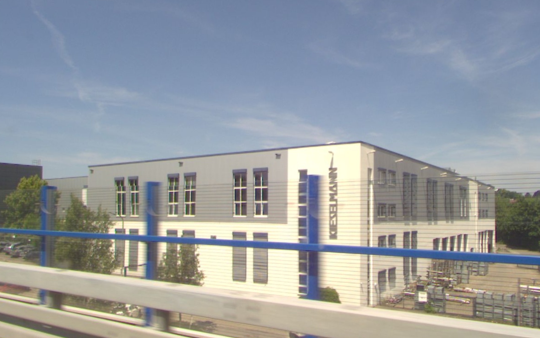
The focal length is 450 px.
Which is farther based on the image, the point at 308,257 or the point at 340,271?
the point at 340,271

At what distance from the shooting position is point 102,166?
68481mm

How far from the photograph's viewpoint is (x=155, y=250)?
4836mm

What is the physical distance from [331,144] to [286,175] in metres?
6.13

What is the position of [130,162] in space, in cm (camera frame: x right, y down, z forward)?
(-1957, -87, 6479)

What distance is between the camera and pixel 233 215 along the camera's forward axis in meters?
53.1

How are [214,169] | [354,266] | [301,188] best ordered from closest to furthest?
[354,266]
[301,188]
[214,169]

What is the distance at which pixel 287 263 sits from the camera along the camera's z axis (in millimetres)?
48144

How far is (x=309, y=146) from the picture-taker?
47.8 metres

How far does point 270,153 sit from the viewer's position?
50595 mm

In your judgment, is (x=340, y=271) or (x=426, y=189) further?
(x=426, y=189)

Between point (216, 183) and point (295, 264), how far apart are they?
560 inches

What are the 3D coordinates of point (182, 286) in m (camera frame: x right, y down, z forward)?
(-6.94, 8.96, 35.79)

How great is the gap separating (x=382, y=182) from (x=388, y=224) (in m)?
4.74

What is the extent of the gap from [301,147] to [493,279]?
3970 cm

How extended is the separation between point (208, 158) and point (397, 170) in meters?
22.8

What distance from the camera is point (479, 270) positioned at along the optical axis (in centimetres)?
7019

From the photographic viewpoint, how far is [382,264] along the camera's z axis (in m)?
47.9

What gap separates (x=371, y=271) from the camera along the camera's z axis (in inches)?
1796

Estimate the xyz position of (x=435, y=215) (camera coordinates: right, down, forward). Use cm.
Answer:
(2477, 666, 6604)

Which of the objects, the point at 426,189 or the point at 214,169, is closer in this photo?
the point at 214,169

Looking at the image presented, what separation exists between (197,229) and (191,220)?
1509 mm

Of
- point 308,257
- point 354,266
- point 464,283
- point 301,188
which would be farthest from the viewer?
point 464,283
